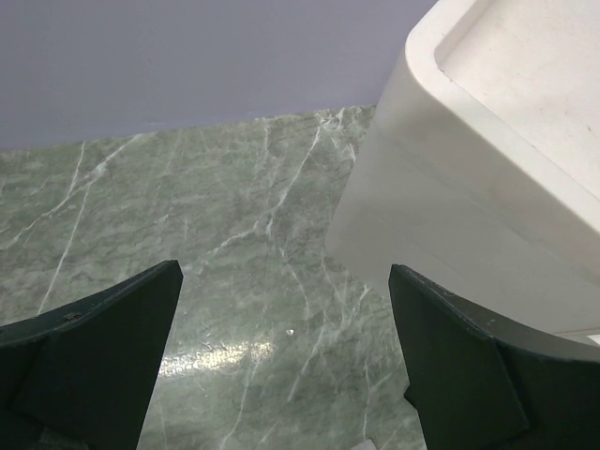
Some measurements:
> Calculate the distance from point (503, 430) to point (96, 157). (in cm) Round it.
49cm
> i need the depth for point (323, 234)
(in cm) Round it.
43cm
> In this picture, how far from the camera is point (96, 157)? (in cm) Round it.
44cm
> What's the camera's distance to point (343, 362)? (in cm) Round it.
38cm
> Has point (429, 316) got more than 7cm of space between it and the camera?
yes
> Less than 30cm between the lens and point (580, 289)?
yes
